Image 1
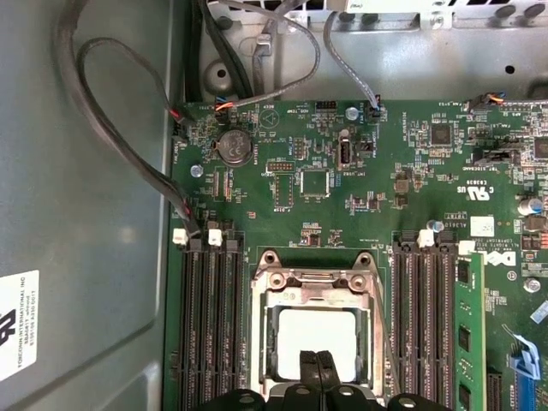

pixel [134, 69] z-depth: 0.17 m.
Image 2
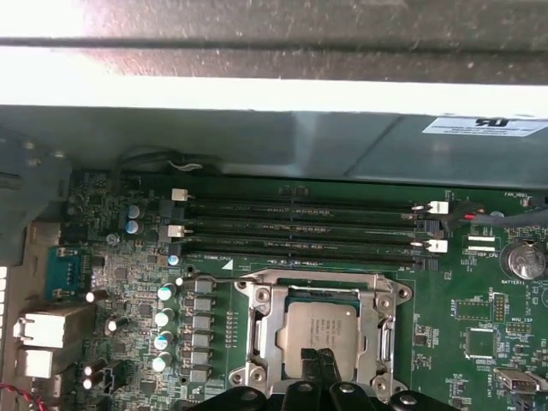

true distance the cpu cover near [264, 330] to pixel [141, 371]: 0.08 m.
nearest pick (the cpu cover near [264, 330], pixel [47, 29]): Pixel [47, 29].
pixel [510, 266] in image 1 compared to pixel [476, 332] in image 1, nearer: Pixel [476, 332] in image 1.
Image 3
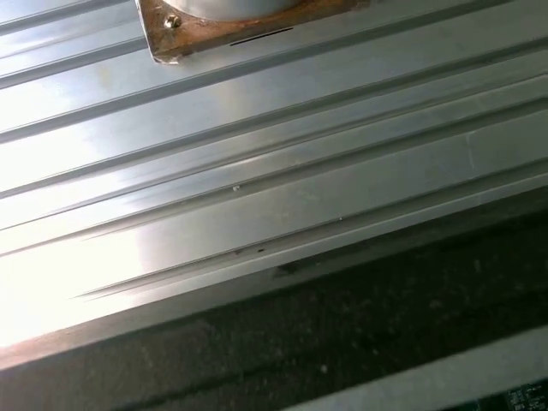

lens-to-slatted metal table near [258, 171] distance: 0.22 m.
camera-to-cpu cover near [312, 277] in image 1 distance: 0.19 m.
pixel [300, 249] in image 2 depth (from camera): 0.20 m.
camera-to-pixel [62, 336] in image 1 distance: 0.12 m.
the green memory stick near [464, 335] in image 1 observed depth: 0.17 m.
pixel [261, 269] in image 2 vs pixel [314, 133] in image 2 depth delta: 0.09 m.
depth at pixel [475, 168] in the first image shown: 0.20 m.
